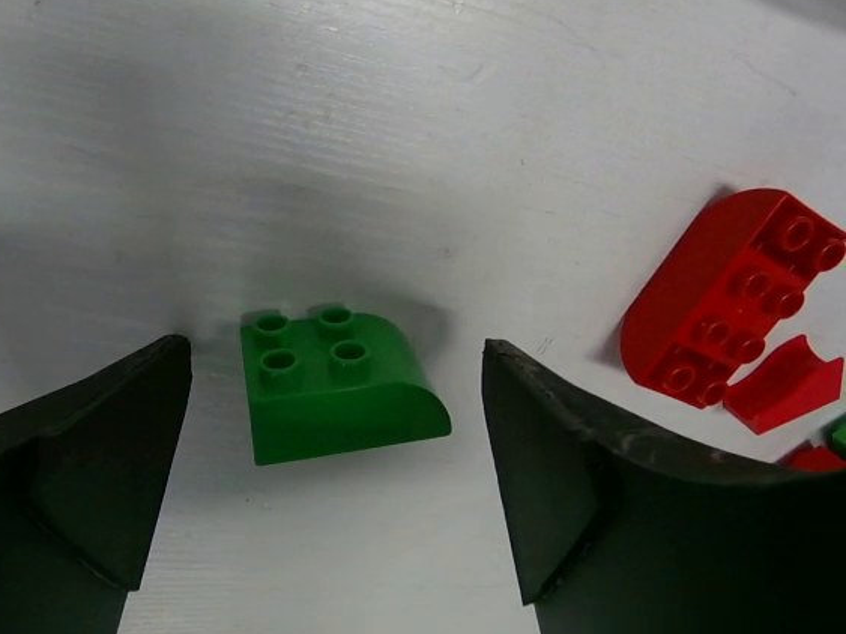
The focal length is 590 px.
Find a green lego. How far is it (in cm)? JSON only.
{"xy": [337, 383], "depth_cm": 13.1}
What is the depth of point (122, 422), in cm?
10.7
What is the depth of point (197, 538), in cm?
18.3
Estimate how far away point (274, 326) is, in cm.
14.9
